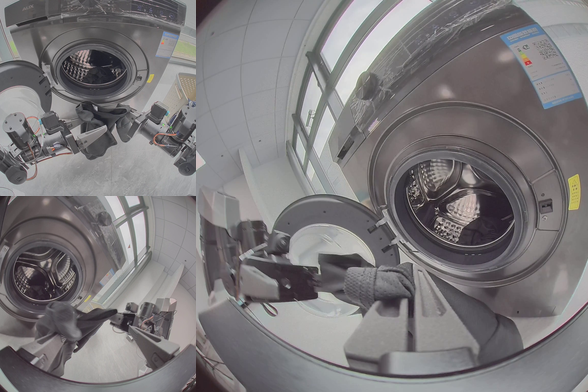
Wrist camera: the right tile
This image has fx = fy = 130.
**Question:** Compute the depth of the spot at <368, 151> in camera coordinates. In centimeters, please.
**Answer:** 31.5 centimeters

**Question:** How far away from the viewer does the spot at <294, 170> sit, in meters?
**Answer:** 3.316 meters

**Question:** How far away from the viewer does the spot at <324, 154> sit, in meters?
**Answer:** 2.239 meters

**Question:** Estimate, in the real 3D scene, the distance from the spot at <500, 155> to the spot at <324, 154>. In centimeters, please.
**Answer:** 260.1 centimeters

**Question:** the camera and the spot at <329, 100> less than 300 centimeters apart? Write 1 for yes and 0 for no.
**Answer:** 1

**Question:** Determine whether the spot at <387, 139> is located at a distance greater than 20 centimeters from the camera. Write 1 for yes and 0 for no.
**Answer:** 1

